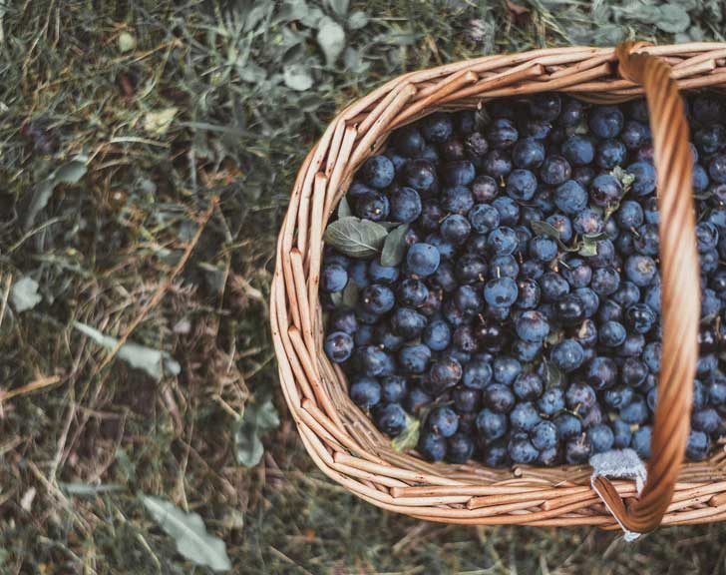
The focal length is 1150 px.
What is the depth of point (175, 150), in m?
0.806
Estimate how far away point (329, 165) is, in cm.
64.9
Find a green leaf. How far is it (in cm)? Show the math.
Position in the image: (135, 353)
Edge pixels: (73, 324), (179, 373)
Span in pixels = √((179 − 73)² + (373 − 324)²) = 117 px
Physical span ≈ 8.0 cm
Distance = focal length × physical span ÷ span in pixels = 1150 × 8.0 ÷ 117 = 78.6 cm
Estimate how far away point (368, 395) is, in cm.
69.6
